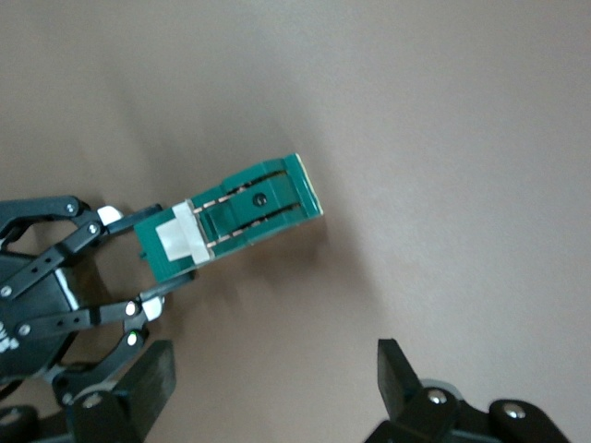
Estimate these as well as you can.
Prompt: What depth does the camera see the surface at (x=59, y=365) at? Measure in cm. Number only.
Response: 22.5

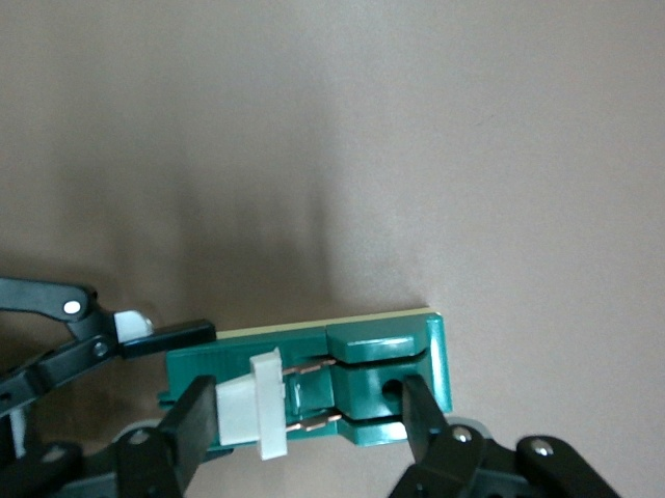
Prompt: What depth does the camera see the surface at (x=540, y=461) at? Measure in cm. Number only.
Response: 9.6

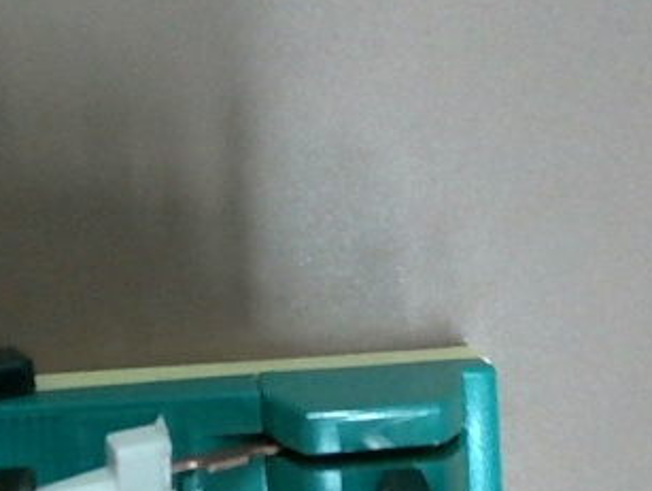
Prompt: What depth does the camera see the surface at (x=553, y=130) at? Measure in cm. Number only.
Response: 20.6

